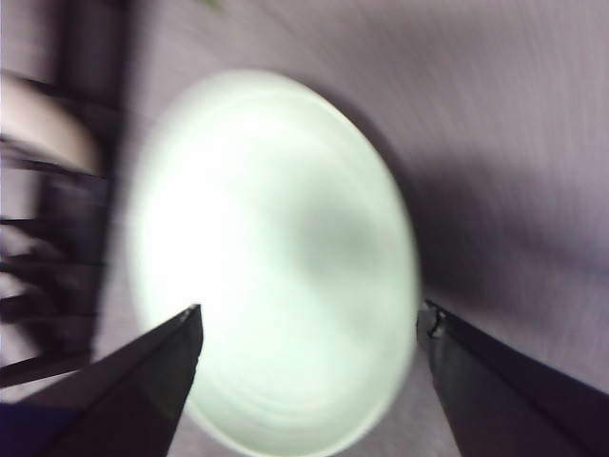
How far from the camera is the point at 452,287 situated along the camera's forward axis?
0.19 metres

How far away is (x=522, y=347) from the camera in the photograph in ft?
0.58

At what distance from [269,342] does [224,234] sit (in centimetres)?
7.2

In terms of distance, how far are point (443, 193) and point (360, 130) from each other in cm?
5.2

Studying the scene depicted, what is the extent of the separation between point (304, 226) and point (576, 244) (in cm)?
12.4

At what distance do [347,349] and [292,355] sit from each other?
42mm

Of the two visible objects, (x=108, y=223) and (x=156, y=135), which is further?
(x=108, y=223)

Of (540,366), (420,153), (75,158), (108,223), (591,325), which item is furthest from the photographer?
(108,223)

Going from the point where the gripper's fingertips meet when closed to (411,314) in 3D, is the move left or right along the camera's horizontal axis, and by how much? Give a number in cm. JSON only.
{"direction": "right", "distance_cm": 4.4}

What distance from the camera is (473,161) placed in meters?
0.18

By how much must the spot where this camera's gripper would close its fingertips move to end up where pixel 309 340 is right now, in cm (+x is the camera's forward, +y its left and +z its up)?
(10.7, 0.1, -3.5)

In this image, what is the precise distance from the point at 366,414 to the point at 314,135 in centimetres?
13.4

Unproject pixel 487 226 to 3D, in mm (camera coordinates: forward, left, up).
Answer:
(179, -73, 1)

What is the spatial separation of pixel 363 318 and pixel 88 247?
0.25 m

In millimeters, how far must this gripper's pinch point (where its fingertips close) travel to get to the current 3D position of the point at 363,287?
83

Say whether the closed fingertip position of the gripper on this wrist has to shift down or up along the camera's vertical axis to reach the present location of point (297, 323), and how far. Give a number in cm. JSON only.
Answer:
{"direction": "down", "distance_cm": 2.6}

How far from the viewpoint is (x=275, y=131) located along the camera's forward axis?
228mm

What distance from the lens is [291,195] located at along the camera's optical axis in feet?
0.77

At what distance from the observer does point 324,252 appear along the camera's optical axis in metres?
0.23

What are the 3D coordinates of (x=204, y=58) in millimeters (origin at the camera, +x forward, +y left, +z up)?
(275, 68, 108)

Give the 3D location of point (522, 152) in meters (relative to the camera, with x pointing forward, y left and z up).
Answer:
(0.169, -0.082, 0.030)

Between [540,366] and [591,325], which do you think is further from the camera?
[591,325]

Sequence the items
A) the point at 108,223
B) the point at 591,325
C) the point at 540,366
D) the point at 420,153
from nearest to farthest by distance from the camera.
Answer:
the point at 540,366
the point at 591,325
the point at 420,153
the point at 108,223

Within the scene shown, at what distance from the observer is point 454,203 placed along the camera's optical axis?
7.34 inches

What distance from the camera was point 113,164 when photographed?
33.8cm

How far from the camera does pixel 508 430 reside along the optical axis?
8.6 cm

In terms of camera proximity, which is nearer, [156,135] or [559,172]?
[559,172]
